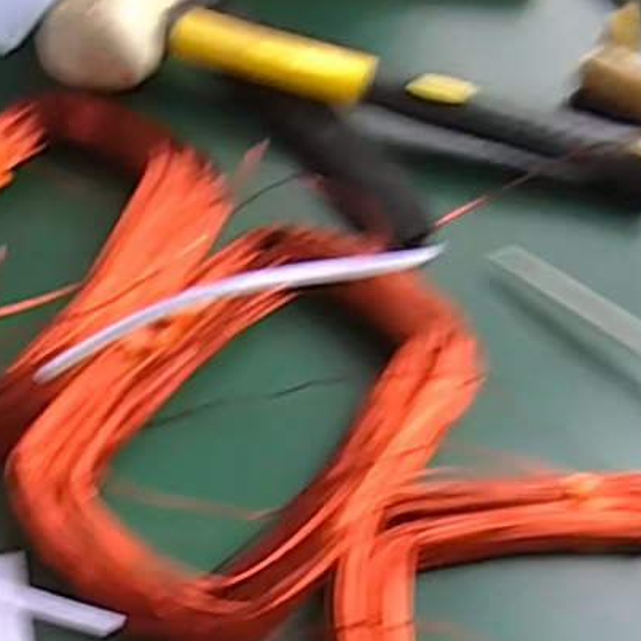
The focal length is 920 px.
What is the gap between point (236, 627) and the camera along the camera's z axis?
0.30 m

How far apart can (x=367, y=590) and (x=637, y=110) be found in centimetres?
27.0

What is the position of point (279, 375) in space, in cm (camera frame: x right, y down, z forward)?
(-1.6, 2.2, 36.5)

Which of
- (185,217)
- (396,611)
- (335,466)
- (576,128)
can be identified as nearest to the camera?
(396,611)

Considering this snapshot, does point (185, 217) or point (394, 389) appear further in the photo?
point (185, 217)

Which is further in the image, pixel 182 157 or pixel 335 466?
pixel 182 157

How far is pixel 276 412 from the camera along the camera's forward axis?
355 mm

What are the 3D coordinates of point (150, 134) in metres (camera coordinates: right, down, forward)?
(-0.074, -0.080, 0.407)

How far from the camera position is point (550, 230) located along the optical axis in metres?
0.43

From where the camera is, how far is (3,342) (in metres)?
0.35

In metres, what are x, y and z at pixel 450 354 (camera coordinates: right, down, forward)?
(0.048, 0.013, 0.352)

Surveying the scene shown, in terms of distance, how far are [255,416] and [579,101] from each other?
0.767ft

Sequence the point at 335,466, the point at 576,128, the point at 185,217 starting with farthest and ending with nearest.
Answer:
the point at 576,128 → the point at 185,217 → the point at 335,466

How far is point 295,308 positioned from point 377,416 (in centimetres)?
6.5

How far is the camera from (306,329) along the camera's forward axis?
14.93 inches

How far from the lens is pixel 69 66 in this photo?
1.393ft

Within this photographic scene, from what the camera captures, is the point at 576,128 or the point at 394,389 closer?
the point at 394,389

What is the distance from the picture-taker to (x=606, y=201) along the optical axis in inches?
16.93

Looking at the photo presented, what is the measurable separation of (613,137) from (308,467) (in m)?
0.20

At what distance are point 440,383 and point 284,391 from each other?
0.196 ft

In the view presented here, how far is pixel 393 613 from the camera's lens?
30.0 cm

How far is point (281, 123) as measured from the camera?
43.6cm
